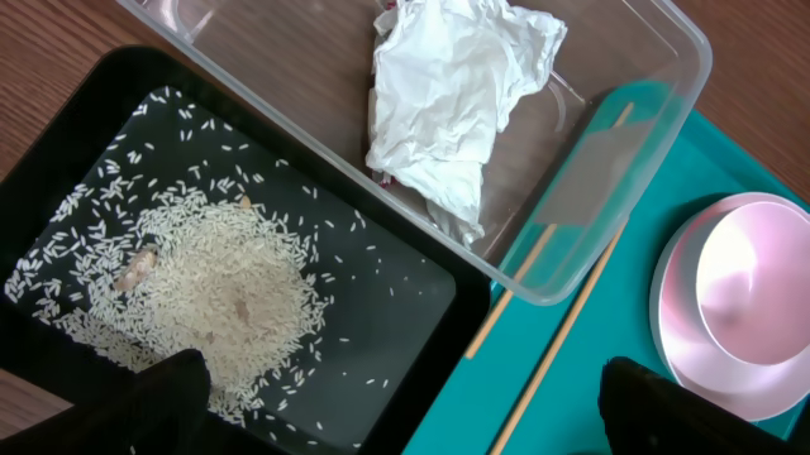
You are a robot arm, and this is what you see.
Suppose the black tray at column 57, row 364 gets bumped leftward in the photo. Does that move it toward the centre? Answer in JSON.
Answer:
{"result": "no"}
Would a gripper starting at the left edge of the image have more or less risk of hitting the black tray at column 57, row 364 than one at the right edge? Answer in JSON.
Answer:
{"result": "more"}
